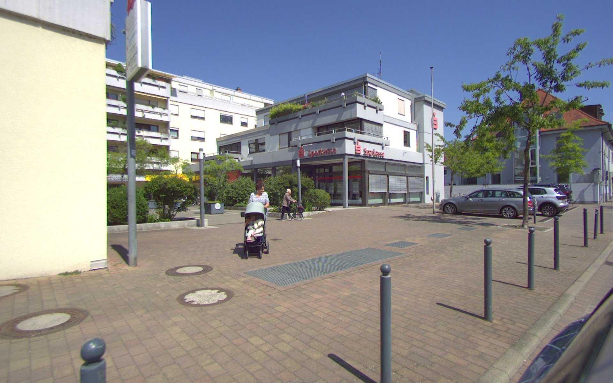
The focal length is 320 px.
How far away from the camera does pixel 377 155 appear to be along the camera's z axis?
913 inches

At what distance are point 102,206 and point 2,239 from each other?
4.40 ft

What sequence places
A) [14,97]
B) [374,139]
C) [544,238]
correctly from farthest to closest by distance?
[374,139] > [544,238] > [14,97]

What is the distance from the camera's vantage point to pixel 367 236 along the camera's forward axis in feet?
31.5

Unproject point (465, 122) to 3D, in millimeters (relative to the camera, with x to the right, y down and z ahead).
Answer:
(6511, -2516, 12625)

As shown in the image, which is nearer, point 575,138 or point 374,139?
point 374,139

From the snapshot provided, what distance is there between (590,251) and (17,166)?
11.8 m

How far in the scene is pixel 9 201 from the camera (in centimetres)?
473

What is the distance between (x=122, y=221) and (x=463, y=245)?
35.9 feet

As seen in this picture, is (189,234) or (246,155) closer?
(189,234)

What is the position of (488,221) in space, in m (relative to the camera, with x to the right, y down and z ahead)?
(8.34, 1.43, 14.18)

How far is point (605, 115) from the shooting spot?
36.5 m

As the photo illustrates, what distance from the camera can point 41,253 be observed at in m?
4.99

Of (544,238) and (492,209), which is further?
(492,209)

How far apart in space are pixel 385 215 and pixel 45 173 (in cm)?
1392

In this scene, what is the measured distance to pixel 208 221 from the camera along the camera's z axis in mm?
15299

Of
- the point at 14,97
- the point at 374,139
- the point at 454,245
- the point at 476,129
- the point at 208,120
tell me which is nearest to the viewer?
the point at 14,97

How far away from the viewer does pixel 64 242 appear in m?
5.16

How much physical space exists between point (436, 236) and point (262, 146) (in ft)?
75.2

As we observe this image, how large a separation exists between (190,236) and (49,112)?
533 cm

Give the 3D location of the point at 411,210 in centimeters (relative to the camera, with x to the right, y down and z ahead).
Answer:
(640, 130, 1852)

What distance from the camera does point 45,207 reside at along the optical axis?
5015 mm

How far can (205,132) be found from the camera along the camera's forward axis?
41.1 m
